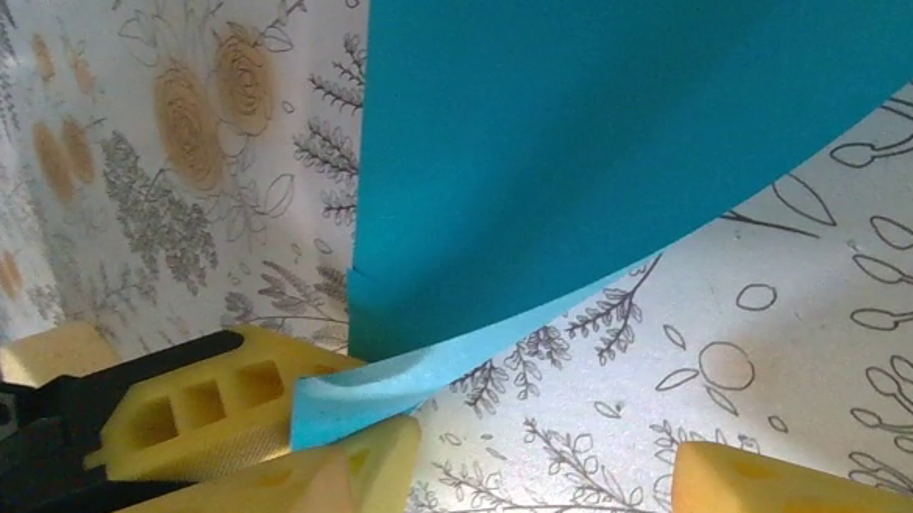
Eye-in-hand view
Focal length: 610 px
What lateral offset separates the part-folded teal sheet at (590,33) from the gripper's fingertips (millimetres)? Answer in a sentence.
The off-center distance of the part-folded teal sheet at (590,33) from the gripper centerline is 13 millimeters to the right.
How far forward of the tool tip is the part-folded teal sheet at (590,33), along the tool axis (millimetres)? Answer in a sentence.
The forward distance from the fingertips along the tool axis to the part-folded teal sheet at (590,33) is 31 millimeters.
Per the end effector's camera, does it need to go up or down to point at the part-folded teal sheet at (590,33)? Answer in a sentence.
In the wrist camera image, pointing straight at the part-folded teal sheet at (590,33) requires the gripper to move up.
